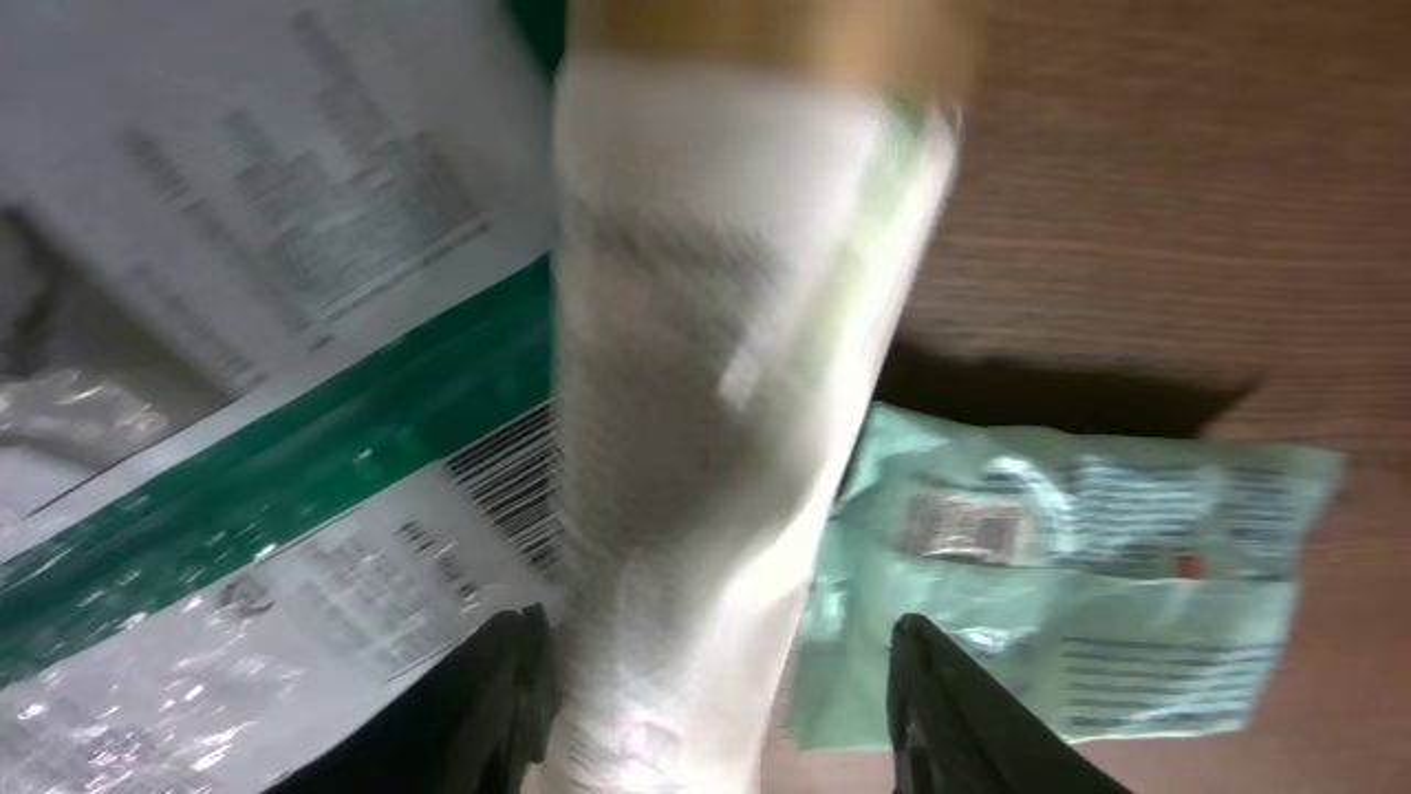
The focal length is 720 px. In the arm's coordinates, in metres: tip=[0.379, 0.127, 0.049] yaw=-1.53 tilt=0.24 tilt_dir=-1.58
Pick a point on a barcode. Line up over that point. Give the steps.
Barcode: at (501, 466)
Going straight down, the gripper lands at: (679, 600)
Gap right in the picture ≈ -0.025 m
Gap up in the picture ≈ 0.010 m
Picture right, in the arm's axes = (cos(yaw), sin(yaw)) = (cos(-1.53), sin(-1.53)) = (0.041, -0.999)
Picture up, in the arm's axes = (-sin(yaw), cos(yaw)) = (0.999, 0.041)
Move = gap right * picture right + gap up * picture up = -0.025 * (0.041, -0.999) + 0.010 * (0.999, 0.041) = (0.009, 0.025) m
New position = tip + move = (0.379, 0.127) + (0.009, 0.025) = (0.388, 0.152) m
Distance to move = sqrt(0.009^2 + 0.025^2) = 0.027 m
Lined up before the move (within 0.02 m)? 0.027 >= 0.02, so no
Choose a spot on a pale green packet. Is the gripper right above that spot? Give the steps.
Pale green packet: at (1090, 550)
Going straight down, the gripper lands at: (679, 600)
Gap right in the picture ≈ 0.089 m
Gap up in the picture ≈ -0.019 m, after correcting for the viewing angle (in raw pixels, the point is above the landing spot)
Picture right, in the arm's axes = (cos(yaw), sin(yaw)) = (cos(-1.53), sin(-1.53)) = (0.041, -0.999)
Picture up, in the arm's axes = (-sin(yaw), cos(yaw)) = (0.999, 0.041)
Move = gap right * picture right + gap up * picture up = 0.089 * (0.041, -0.999) + (-0.019) * (0.999, 0.041) = (-0.015, -0.090) m
New position = tip + move = (0.379, 0.127) + (-0.015, -0.090) = (0.364, 0.037) m
Distance to move = sqrt((-0.015)^2 + (-0.090)^2) = 0.091 m
Lined up (within 0.02 m)? 0.091 >= 0.02, so no
